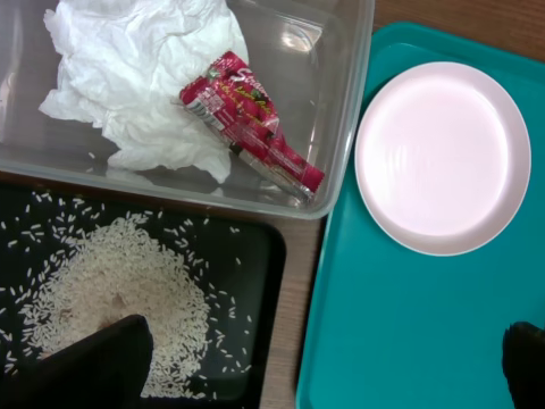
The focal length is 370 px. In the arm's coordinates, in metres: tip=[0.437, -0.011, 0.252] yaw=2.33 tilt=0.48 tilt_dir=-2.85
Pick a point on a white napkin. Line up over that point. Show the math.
White napkin: at (137, 46)
Where the gripper would land: (265, 232)
Offset right in the picture: about -0.102 m
Offset up in the picture: about 0.151 m
Picture right, in the arm's axes = (cos(yaw), sin(yaw)) = (cos(2.33), sin(2.33)) = (-0.688, 0.725)
Picture up, in the arm's axes = (-sin(yaw), cos(yaw)) = (-0.725, -0.688)
Move = offset right * picture right + offset up * picture up = -0.102 * (-0.688, 0.725) + 0.151 * (-0.725, -0.688) = (-0.039, -0.178) m
Target = tip + move = (0.437, -0.011) + (-0.039, -0.178) = (0.398, -0.189) m
Distance to move = sqrt((-0.039)^2 + (-0.178)^2) = 0.182 m
Lined up already (within 0.02 m)? 0.182 >= 0.02, so no
